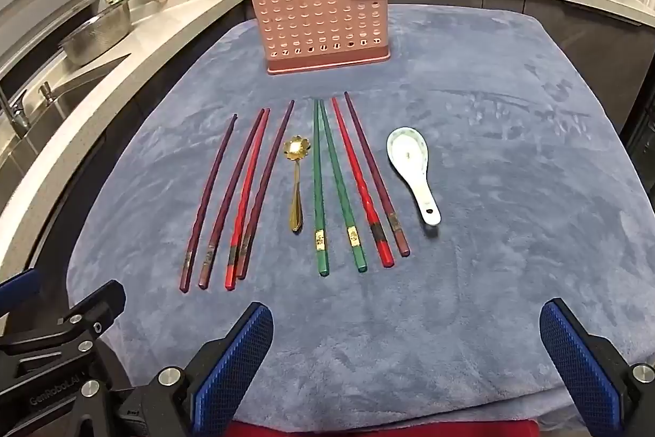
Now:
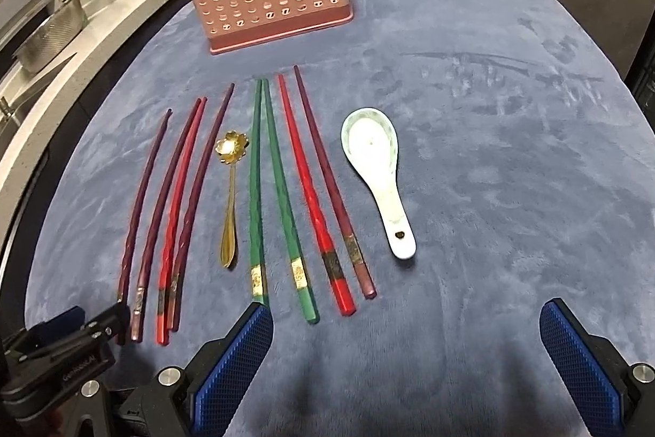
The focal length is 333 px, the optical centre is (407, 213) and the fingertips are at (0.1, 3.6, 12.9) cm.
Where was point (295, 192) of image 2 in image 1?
[350, 184]
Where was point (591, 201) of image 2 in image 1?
[570, 204]
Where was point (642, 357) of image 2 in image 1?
[610, 317]
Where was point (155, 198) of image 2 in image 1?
[227, 181]
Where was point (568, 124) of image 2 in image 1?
[557, 148]
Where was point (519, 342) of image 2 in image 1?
[513, 292]
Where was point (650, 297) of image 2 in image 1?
[616, 273]
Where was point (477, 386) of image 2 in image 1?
[481, 321]
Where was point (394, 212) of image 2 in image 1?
[425, 197]
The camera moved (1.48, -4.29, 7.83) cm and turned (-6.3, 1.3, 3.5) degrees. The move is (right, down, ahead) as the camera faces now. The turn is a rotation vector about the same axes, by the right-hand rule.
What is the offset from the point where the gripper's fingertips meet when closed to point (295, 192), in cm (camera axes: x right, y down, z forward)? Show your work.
Match in image 1: (350, 184)
Lens distortion: too large to triangulate
Depth: about 22.1 cm
Right of the camera: about -7.8 cm
Down from the camera: about -1.5 cm
Offset = (right, down, depth) - fingertips = (-7.8, -1.5, 22.1) - (0.1, 3.6, 12.9) = (-7.9, -5.1, 9.2) cm
Would the fingertips close on that exact spot? no
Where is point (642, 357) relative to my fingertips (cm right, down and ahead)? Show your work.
Match in image 1: (610, 317)
Lens distortion: too large to triangulate
Depth: about 15.4 cm
Right of the camera: about 14.7 cm
Down from the camera: about 8.9 cm
Offset = (right, down, depth) - fingertips = (14.7, 8.9, 15.4) - (0.1, 3.6, 12.9) = (14.6, 5.3, 2.5) cm
Would the fingertips close on that exact spot? no
